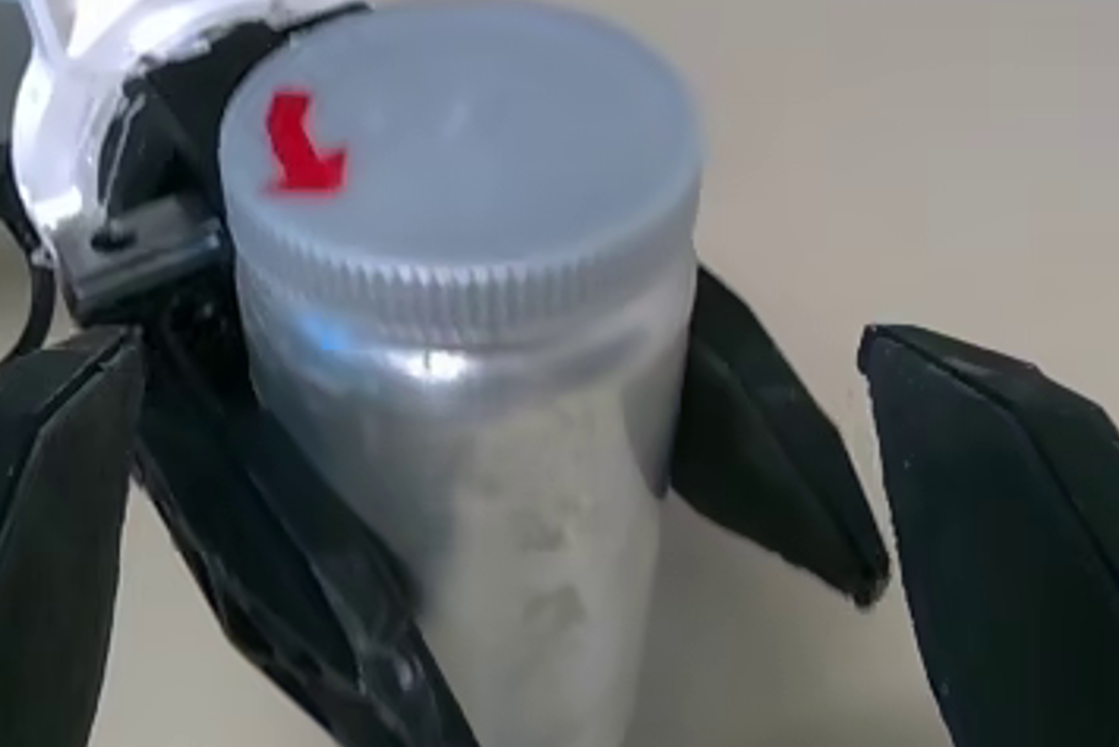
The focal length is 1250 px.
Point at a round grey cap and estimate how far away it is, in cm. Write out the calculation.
Location: (446, 171)
Edge pixels: (222, 171), (698, 171)
Span in the image = 698 - 222 = 476 px
Physical span ≈ 4.9 cm
Depth = focal length * physical span / span in the image = 1250 * 4.9 / 476 = 12.9 cm
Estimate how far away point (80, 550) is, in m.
0.105
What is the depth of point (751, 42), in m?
0.475
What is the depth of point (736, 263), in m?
0.379
